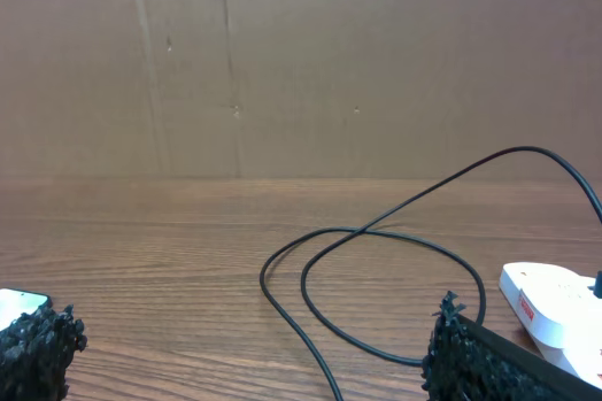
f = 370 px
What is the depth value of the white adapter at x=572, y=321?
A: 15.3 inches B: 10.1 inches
B
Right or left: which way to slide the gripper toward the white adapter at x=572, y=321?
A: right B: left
A
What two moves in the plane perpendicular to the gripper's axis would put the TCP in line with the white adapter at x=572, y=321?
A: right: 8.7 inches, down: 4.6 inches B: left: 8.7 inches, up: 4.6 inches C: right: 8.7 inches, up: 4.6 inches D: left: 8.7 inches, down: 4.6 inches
A
